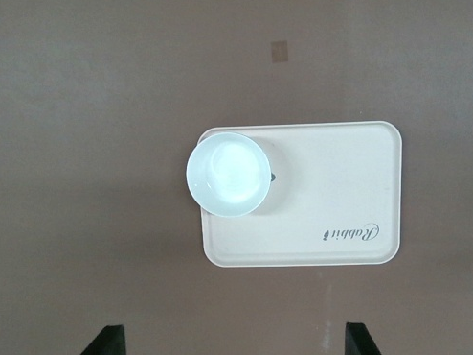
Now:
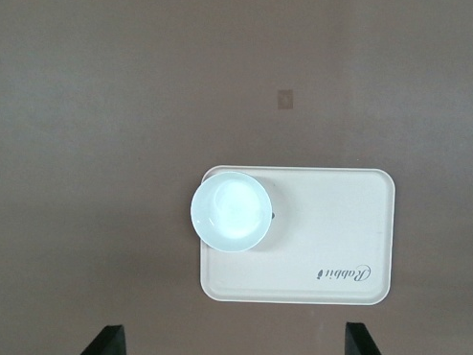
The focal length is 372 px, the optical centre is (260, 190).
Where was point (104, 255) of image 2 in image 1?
[105, 227]
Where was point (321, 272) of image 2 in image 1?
[327, 232]
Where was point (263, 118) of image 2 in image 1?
[257, 74]
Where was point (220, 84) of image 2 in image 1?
[209, 40]
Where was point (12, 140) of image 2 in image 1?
[1, 115]
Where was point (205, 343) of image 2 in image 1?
[213, 310]
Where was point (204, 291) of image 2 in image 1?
[208, 258]
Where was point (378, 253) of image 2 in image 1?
[386, 210]
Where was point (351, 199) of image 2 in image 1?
[356, 154]
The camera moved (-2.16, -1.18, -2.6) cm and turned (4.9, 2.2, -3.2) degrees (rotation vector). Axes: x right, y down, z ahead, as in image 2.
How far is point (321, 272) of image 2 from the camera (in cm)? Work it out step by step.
Match in image 1: (327, 232)
Lens distortion: small
With the camera's turn undone = (327, 232) rotated by (-4.9, -2.2, 3.2) degrees = (310, 268)
Disparity in x = 310 - 321 = -11 px
Pixels from centre = 310 - 260 = 50 px
Depth = (focal length · move right - pixels from centre · move ahead) / disparity = (372 · (-2.16) - 50 · (-2.6)) / (-11) = (-803.52 - (-130)) / (-11) = -673.52 / (-11) = 61.2 cm
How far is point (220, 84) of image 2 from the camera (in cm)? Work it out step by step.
Match in image 1: (209, 40)
Lens distortion: small
With the camera's turn undone = (209, 40) rotated by (-4.9, -2.2, 3.2) degrees = (204, 72)
Disparity in x = 204 - 220 = -16 px
Pixels from centre = 204 - 260 = -56 px
Depth = (focal length · move right - pixels from centre · move ahead) / disparity = (372 · (-2.16) - (-56) · (-2.6)) / (-16) = (-803.52 - 145.6) / (-16) = -949.12 / (-16) = 59.3 cm
